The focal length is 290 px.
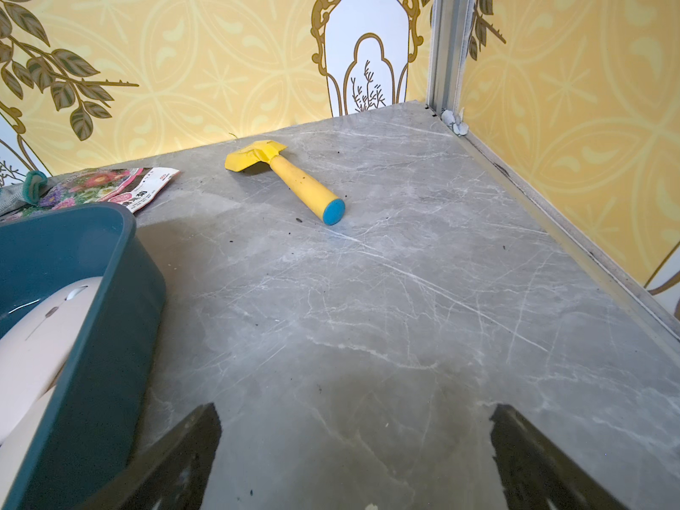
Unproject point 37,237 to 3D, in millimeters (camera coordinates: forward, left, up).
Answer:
(214, 223, 12)

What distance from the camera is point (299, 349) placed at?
18.9 cm

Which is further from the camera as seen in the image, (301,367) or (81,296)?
(81,296)

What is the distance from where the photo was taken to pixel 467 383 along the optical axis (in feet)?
0.541

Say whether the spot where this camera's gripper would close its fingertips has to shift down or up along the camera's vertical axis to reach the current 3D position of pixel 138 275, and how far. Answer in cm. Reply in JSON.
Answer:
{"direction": "up", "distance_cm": 3.9}

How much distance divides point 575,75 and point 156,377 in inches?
16.44

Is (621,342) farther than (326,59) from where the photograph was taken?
No

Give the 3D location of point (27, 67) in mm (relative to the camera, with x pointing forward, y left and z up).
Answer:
(358, 384, 215)

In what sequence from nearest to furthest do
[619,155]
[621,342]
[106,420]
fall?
[106,420]
[621,342]
[619,155]

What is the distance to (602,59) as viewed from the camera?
239 mm

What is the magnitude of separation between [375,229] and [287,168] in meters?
0.114

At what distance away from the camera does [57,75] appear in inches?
14.49

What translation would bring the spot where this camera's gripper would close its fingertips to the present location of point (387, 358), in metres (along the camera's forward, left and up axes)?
(0.084, -0.028, -0.009)

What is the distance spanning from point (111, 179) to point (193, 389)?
1.080 feet

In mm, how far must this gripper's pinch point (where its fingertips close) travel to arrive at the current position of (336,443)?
71

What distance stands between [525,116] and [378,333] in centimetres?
30.9

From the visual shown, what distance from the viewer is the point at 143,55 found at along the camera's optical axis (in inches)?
14.67

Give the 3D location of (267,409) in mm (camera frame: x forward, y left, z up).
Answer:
(167, 42, -84)

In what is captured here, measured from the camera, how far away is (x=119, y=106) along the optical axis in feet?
1.327

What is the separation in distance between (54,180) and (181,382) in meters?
0.400

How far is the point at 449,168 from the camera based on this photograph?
31.3 cm

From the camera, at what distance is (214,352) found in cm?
19.5

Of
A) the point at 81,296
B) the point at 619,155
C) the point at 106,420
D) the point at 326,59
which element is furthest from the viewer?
the point at 326,59

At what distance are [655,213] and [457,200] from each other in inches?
5.86

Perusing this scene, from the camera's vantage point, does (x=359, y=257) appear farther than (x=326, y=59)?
No

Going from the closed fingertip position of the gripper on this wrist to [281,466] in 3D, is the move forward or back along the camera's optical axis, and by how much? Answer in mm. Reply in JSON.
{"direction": "forward", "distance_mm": 53}

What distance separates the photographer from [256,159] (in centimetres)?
32.5
